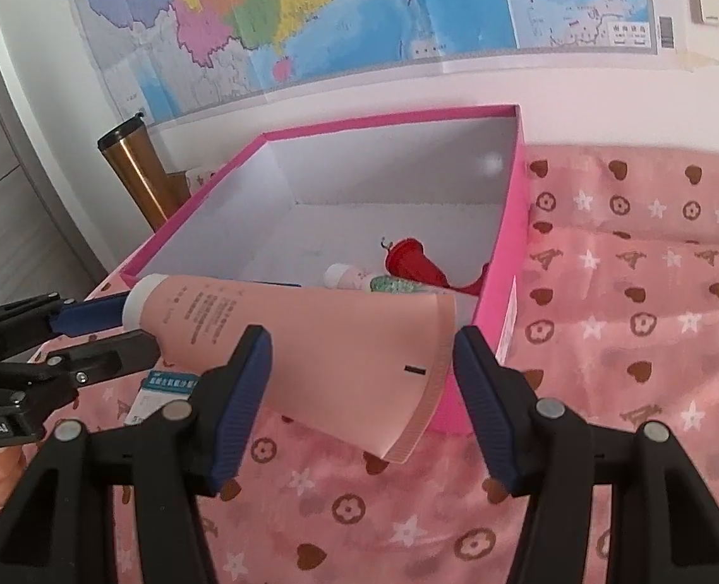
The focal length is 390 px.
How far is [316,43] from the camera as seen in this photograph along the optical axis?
358 millimetres

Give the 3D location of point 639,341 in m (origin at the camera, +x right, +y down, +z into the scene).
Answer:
(0.189, 0.041, 0.214)

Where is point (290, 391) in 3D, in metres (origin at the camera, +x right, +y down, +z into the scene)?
(-0.023, 0.034, 0.128)

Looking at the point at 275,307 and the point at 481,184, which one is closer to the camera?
the point at 275,307

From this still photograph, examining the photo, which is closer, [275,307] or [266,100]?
[275,307]

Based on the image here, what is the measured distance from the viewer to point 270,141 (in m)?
0.419

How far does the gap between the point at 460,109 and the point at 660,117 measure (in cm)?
19.3

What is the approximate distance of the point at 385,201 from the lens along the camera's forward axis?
42.2 centimetres

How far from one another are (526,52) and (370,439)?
329mm

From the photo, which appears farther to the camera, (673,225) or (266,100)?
(266,100)

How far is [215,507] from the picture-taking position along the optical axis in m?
0.229

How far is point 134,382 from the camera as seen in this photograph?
1.112 feet

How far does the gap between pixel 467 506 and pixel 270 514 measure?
0.121m

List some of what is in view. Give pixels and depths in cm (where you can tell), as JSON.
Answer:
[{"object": "pink patterned cloth", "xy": [659, 346], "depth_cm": 20.4}, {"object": "box", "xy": [502, 283]}]

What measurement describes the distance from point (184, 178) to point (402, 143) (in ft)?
1.400

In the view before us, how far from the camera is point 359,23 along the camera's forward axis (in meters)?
0.321

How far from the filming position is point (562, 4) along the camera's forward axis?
0.222 m

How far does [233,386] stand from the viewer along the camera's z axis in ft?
0.287
